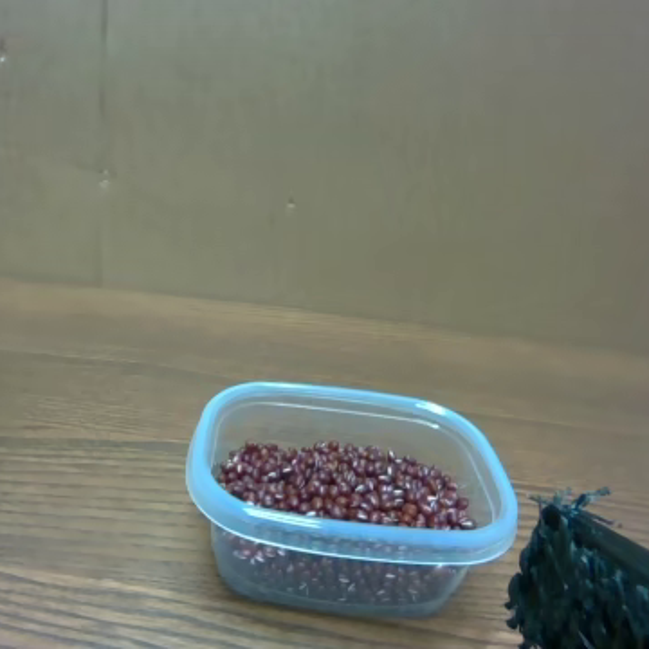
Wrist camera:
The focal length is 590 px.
**Question:** Could you estimate how far the bowl @ x=356, y=568 is from the camera? Tell me briefly.
**Answer:** Estimated at 259 mm.

**Question:** Planning a pinch grasp on the bowl @ x=356, y=568: how wide is it? Tell me briefly.
**Answer:** Around 147 mm across.

